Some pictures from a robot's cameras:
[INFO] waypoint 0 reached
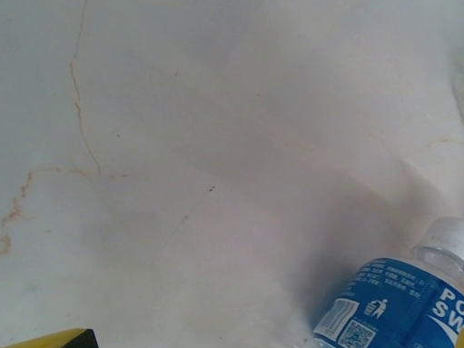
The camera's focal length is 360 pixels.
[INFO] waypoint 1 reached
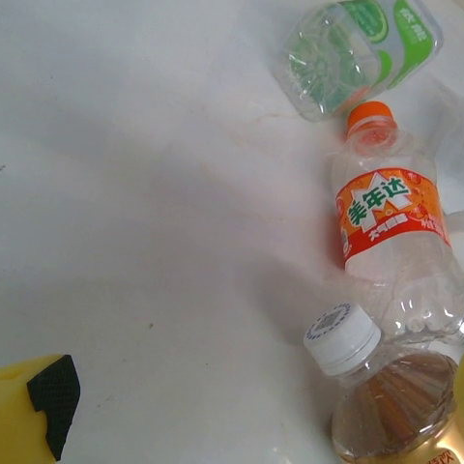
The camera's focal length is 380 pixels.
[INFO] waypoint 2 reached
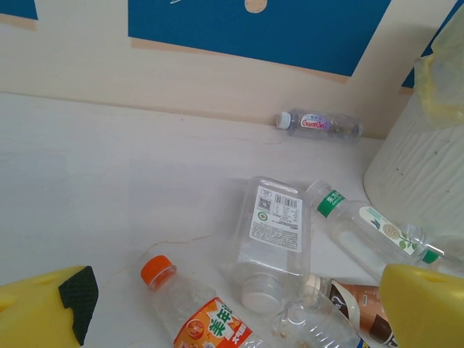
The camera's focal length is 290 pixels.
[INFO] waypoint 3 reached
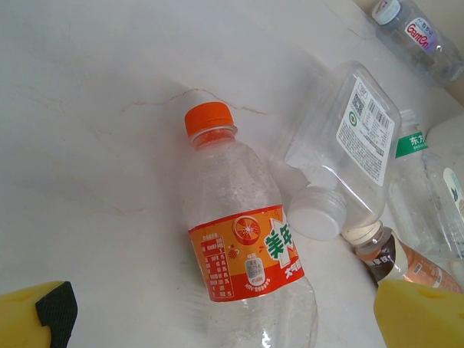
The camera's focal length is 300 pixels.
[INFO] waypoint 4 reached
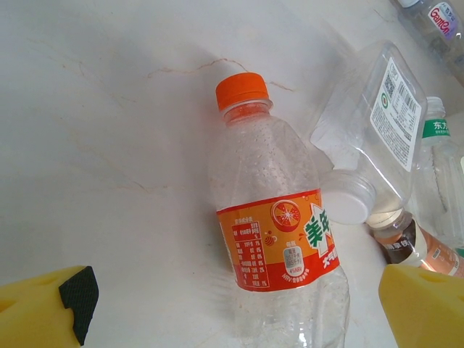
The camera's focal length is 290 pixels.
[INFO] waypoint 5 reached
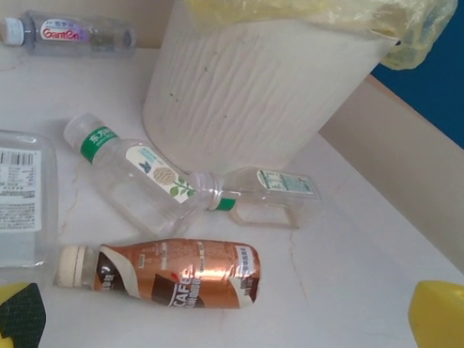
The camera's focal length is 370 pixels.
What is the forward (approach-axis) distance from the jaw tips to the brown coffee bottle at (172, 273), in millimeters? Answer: 156 mm.
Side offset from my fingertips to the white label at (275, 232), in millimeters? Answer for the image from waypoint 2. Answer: 46 mm to the right.
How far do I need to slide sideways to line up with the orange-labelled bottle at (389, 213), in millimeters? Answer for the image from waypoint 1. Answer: 62 mm to the right.
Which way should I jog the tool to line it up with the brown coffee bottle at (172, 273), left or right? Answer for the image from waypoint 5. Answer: Left.
